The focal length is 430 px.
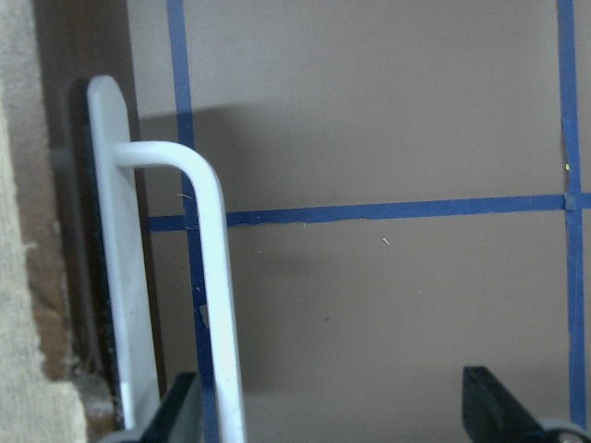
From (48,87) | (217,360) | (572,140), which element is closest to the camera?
(48,87)

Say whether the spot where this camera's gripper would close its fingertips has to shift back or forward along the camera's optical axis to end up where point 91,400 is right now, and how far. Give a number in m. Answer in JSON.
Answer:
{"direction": "back", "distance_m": 0.043}

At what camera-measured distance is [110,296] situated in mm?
127

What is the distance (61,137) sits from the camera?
0.362ft

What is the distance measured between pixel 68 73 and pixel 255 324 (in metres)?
0.20

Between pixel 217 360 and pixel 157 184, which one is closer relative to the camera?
pixel 217 360

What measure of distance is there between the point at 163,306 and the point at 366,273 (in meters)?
0.14

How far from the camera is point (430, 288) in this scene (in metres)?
0.27

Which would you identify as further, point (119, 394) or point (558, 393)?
point (558, 393)

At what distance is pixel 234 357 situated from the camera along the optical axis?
0.15 m

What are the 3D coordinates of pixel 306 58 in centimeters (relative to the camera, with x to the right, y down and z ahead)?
(0.3, -10.1, 26.8)

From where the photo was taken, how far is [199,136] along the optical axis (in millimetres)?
275

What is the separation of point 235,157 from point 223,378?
0.16 m

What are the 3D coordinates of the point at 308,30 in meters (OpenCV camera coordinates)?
(0.005, -0.118, 0.267)

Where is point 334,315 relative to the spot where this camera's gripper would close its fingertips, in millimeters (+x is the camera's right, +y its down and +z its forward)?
(11, 3, 118)

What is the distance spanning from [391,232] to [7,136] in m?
0.21

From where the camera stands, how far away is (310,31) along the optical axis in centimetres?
26.7

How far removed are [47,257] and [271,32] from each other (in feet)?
0.69

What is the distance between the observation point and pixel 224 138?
27.4cm

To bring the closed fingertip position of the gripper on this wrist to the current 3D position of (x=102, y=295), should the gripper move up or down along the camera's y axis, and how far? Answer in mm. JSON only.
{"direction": "up", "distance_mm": 38}

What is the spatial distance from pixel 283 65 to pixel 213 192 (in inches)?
6.33

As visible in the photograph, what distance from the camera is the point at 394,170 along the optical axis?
0.27m

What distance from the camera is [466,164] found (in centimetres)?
26.7

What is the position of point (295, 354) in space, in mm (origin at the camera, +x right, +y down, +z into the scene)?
(-3, 90, 280)

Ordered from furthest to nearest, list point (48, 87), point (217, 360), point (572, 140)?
point (572, 140)
point (217, 360)
point (48, 87)

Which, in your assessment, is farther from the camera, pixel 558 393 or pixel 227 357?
pixel 558 393

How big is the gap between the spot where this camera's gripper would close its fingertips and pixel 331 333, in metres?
0.12
